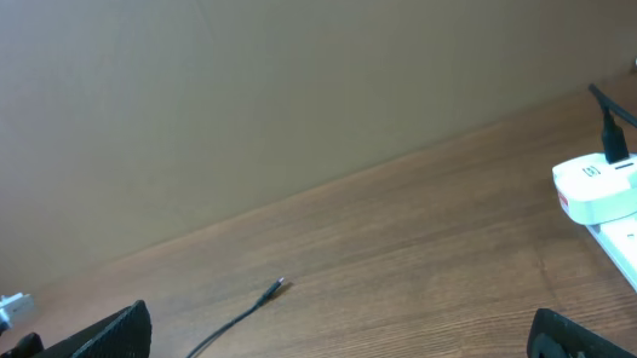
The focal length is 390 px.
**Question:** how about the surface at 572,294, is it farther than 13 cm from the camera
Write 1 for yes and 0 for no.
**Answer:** 1

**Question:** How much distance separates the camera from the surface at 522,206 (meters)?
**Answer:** 0.38 m

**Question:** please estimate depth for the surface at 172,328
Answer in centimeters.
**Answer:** 48 cm

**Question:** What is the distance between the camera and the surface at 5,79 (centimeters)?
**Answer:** 65 cm

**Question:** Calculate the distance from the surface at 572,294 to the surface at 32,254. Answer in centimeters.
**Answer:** 93 cm

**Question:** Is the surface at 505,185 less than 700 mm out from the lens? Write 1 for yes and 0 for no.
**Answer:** 1

